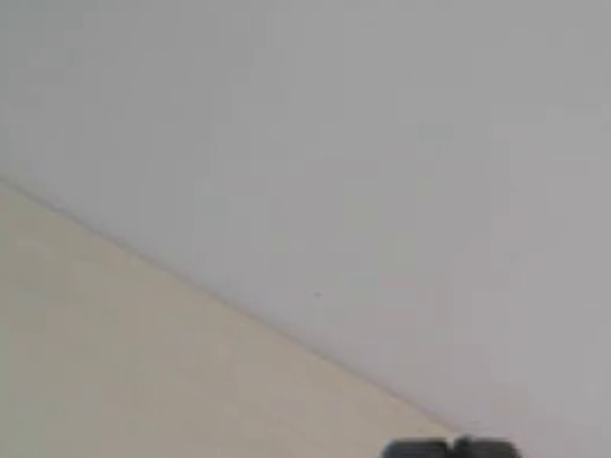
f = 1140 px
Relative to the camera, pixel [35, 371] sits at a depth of 54.7cm.
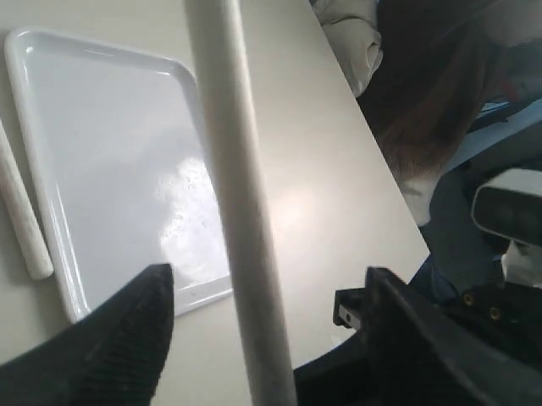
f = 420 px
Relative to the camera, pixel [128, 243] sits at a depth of 34.2cm.
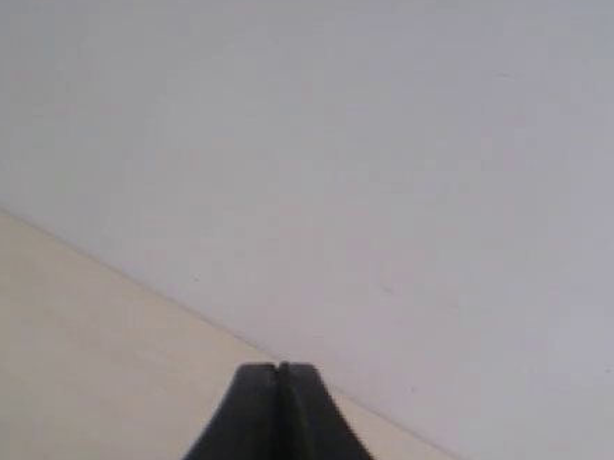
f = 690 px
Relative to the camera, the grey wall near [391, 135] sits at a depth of 59.5cm.
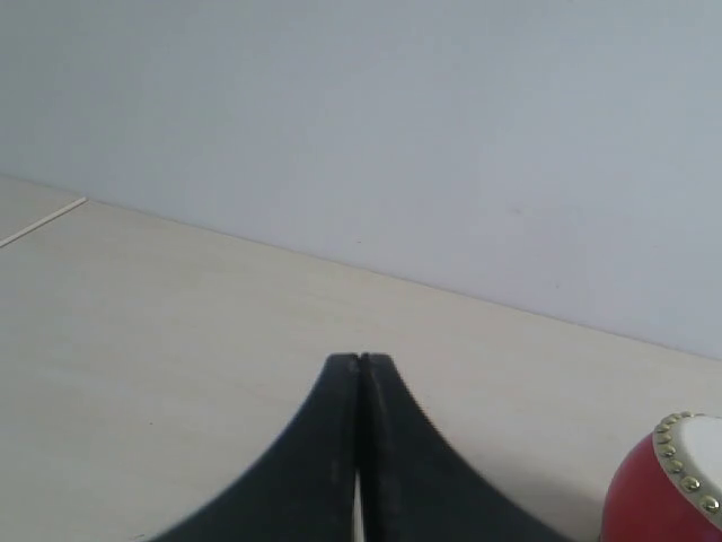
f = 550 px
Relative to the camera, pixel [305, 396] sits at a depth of 44.8cm.
